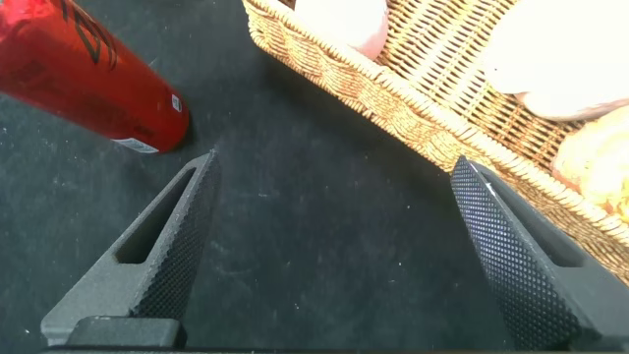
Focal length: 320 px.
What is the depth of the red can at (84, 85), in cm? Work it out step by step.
Physical size ≈ 5.0 cm
Endpoints: (70, 120), (108, 32)
Size in pixels = √((108 − 70)² + (120 − 32)²) = 96 px
Distance = focal length × physical size / size in pixels = 320 × 5.0 / 96 = 16.7 cm
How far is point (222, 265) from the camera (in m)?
0.230
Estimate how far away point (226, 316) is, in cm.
22.3
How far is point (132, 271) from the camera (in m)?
0.073
